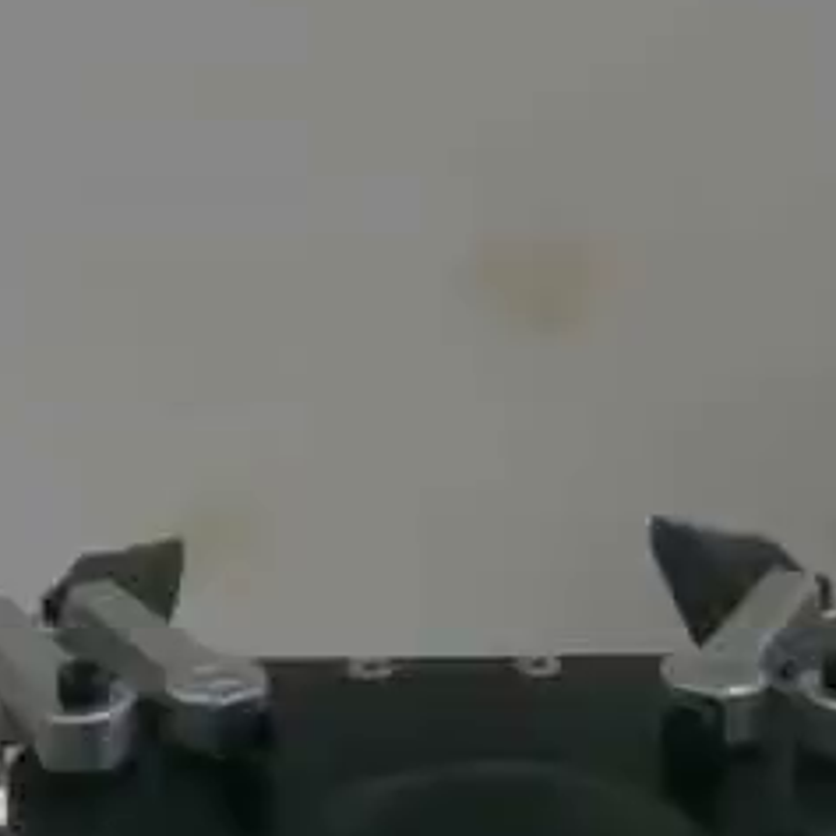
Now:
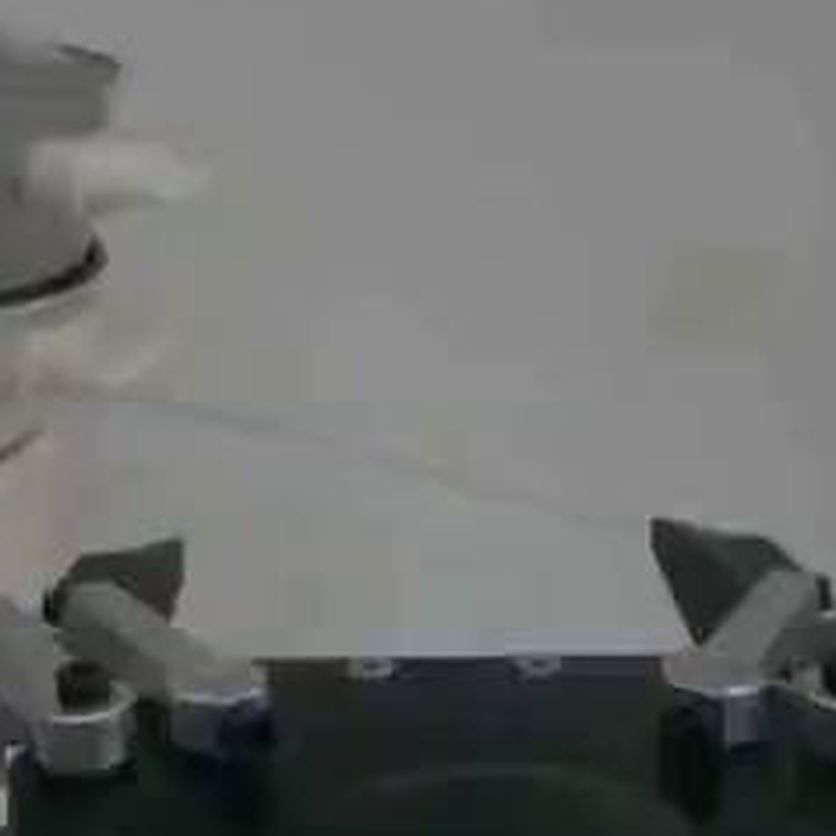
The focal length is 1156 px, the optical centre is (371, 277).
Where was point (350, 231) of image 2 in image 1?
out of view
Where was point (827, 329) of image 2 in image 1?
[329, 555]
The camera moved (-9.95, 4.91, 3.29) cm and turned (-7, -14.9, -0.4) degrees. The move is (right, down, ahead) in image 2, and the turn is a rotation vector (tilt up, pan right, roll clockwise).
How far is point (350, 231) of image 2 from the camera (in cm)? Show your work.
Same point in image 1: out of view, so can't triangulate
Depth by eye ≈ 65.9 cm
